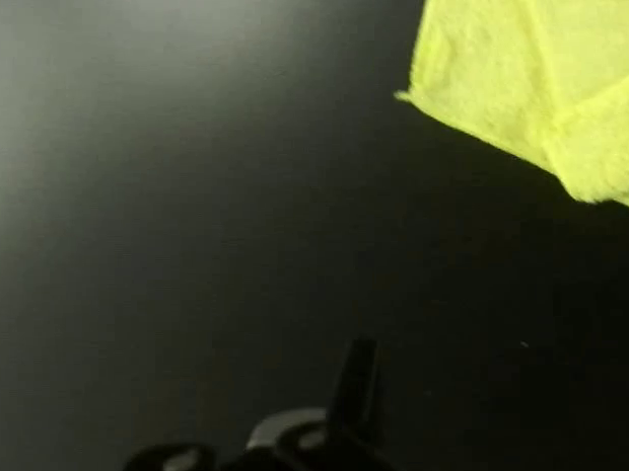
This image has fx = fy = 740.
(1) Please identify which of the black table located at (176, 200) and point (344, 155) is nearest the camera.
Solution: point (344, 155)
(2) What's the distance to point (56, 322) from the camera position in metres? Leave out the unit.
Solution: 0.526
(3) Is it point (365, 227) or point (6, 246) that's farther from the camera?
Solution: point (6, 246)
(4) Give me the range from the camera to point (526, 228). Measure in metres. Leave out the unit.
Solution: 0.338
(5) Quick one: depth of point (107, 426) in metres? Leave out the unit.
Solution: 0.540
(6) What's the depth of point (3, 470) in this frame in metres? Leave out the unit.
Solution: 0.622
